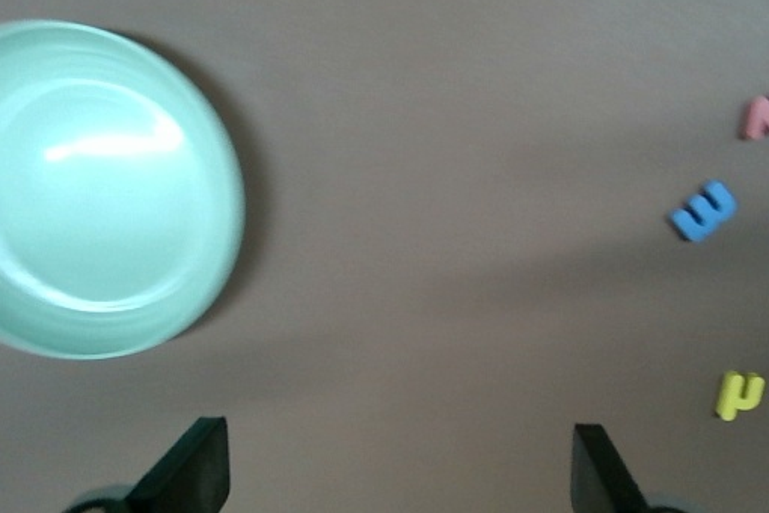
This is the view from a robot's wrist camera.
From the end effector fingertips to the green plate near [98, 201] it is 29 centimetres.
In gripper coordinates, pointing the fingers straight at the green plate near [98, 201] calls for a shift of 20 centimetres left and 6 centimetres up.
